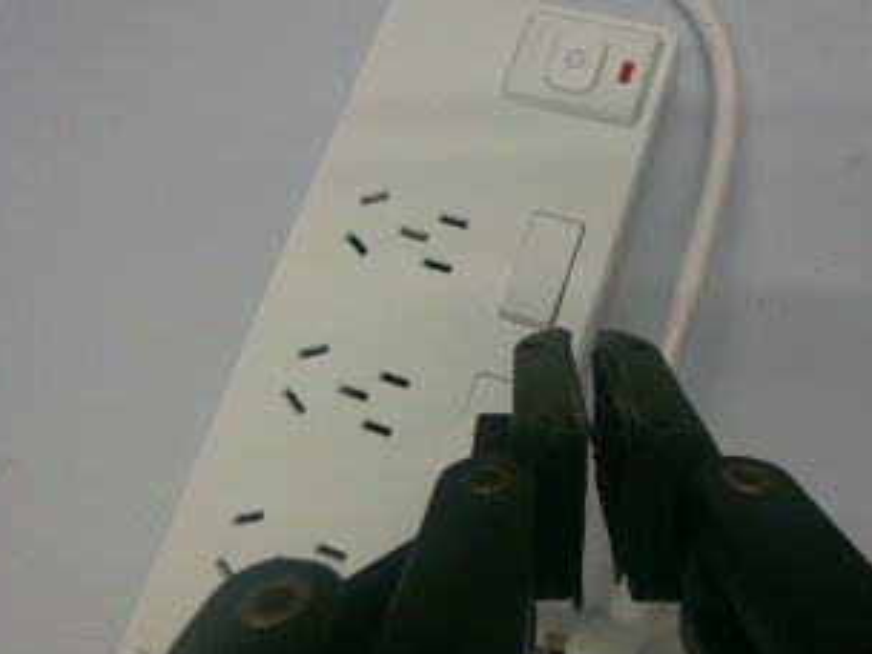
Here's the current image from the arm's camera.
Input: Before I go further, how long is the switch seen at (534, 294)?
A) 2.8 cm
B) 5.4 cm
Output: A
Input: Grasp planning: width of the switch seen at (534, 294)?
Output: 1.3 cm
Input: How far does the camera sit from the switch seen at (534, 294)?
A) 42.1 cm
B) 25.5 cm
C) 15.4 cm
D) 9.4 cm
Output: C
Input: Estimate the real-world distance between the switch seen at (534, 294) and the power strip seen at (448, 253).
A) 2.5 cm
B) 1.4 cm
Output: A
